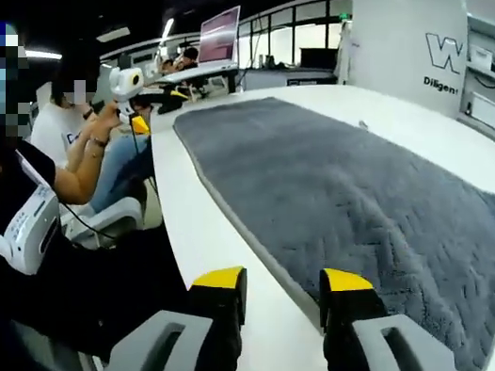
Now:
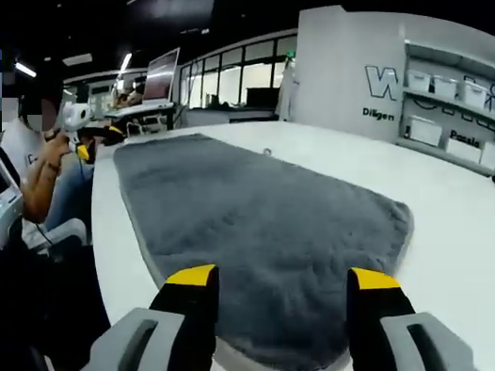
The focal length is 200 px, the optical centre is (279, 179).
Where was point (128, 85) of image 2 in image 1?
[172, 51]
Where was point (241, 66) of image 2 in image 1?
[292, 26]
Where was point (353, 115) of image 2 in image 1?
[414, 83]
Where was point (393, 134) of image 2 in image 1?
[455, 108]
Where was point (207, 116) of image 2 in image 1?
[264, 77]
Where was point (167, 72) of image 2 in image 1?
[226, 31]
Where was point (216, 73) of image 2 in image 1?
[266, 34]
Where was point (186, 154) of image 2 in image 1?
[272, 124]
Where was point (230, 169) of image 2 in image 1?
[337, 147]
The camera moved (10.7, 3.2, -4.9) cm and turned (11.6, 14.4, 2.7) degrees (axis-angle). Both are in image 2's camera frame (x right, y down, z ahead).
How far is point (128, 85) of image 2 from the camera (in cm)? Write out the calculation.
Match in image 1: (172, 51)
Lens distortion: too large to triangulate
Estimated depth ≈ 454.4 cm
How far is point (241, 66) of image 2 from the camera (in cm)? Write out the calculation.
Match in image 1: (292, 26)
Lens distortion: too large to triangulate
Estimated depth ≈ 421.2 cm
